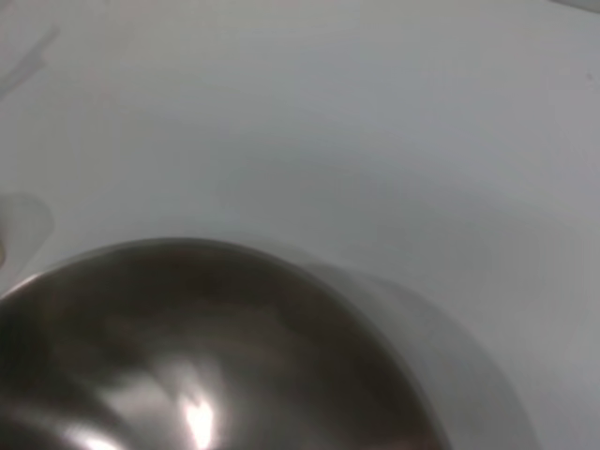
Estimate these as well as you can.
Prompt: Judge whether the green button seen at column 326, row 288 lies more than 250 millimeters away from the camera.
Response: No green button in this image.

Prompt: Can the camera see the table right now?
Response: Yes.

